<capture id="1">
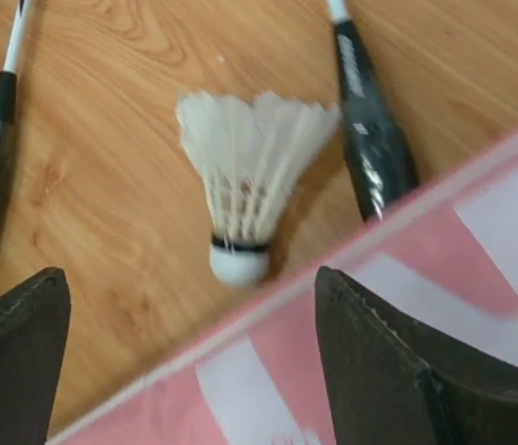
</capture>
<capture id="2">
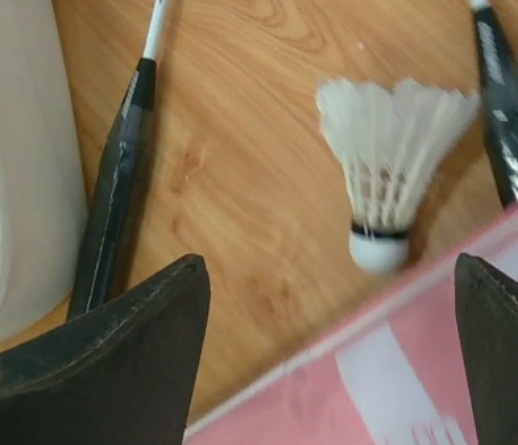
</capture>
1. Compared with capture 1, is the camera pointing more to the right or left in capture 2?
Left.
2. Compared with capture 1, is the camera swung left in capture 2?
Yes.
